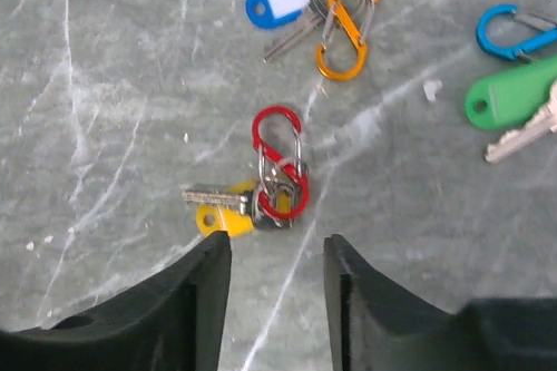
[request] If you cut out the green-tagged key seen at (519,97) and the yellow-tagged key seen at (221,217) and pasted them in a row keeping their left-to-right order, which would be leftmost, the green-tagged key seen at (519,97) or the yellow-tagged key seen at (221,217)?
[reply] the yellow-tagged key
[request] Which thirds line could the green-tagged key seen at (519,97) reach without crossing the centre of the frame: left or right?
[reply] right
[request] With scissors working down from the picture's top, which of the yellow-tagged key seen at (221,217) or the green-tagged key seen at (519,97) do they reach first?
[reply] the green-tagged key
